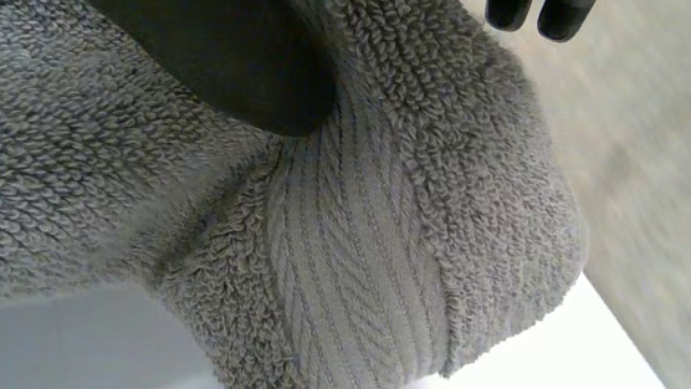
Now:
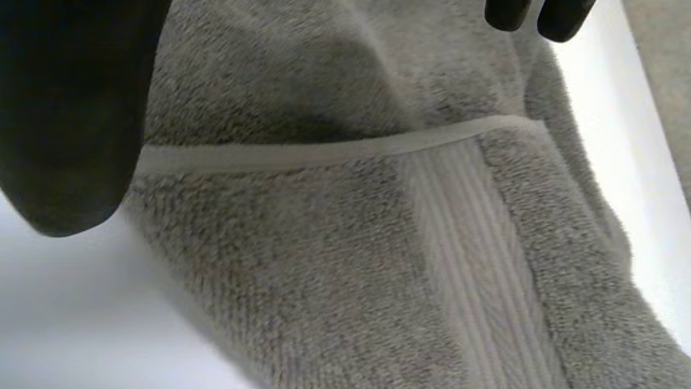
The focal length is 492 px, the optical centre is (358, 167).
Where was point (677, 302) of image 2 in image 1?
[574, 341]
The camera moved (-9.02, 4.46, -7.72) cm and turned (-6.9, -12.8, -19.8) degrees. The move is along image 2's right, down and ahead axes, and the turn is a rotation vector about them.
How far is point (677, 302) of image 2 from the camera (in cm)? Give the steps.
Same point in image 1: (574, 341)
Lens distortion: small
With the camera's turn undone = (574, 341) rotated by (6.9, 12.8, 19.8) degrees = (634, 379)
Disparity in y = 379 - 302 = 77 px
Pixels from centre = 379 - 167 = 212 px
Depth = (focal length × move down - pixels from centre × move ahead) / disparity = (492 × 4.46 - 212 × (-7.72)) / 77 = (2194.32 - (-1636.64)) / 77 = 3830.96 / 77 = 49.8 cm
